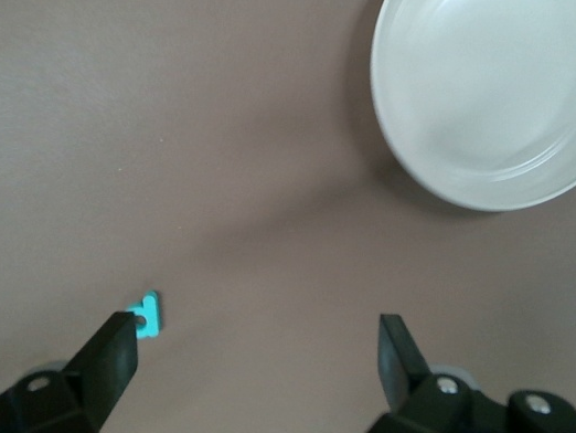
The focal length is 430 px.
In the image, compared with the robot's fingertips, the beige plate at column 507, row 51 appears higher.
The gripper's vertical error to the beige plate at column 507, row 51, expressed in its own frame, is 12.5 cm up.
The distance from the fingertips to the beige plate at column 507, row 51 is 24.9 cm.
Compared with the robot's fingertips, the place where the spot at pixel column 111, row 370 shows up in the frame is lower.
